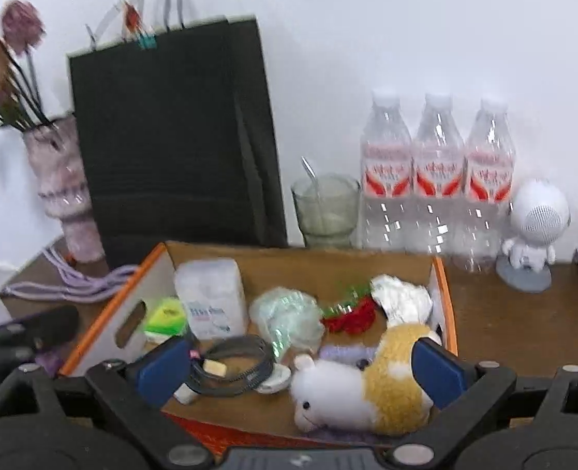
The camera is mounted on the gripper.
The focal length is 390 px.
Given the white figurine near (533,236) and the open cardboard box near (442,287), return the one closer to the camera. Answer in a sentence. Between the white figurine near (533,236) and the open cardboard box near (442,287), the lens is nearest to the open cardboard box.
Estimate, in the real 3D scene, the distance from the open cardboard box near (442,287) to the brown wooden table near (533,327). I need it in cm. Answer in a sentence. The estimated distance from the brown wooden table near (533,327) to the open cardboard box near (442,287) is 14 centimeters.
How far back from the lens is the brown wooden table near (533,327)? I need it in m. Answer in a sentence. Seen from the camera, the brown wooden table near (533,327) lies at a depth of 0.36 meters.
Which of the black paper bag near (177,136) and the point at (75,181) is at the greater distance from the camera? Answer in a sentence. Between the point at (75,181) and the black paper bag near (177,136), the one that lies farther from the camera is the point at (75,181).
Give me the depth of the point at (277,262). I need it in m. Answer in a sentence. The distance from the camera to the point at (277,262) is 0.43 meters.
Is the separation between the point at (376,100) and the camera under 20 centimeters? no
